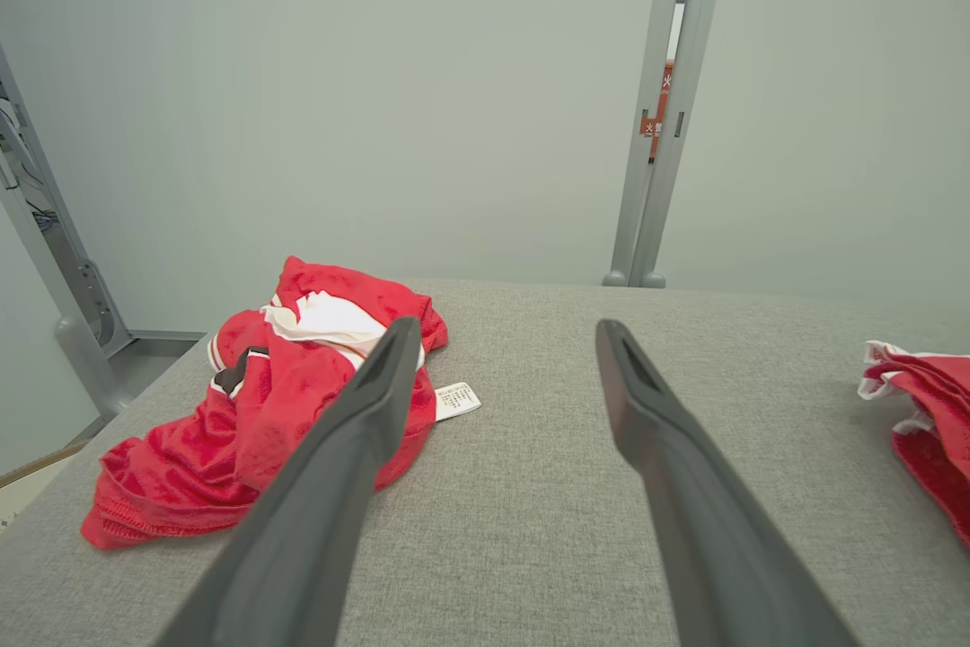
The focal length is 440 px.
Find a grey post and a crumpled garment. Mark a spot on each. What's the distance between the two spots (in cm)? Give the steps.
Grey post: at (656, 152), depth ≈ 66.0 cm
Crumpled garment: at (275, 404), depth ≈ 19.8 cm
Difference across the image ≈ 44.9 cm
Depth difference = 66.0 − 19.8 = 46.2 cm
Straight-line distance = √(difference across the image² + depth difference²) = √(44.9² + 46.2²) = 64.4 cm
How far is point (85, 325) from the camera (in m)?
0.616
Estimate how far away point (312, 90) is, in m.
0.634
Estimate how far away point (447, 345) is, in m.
0.343
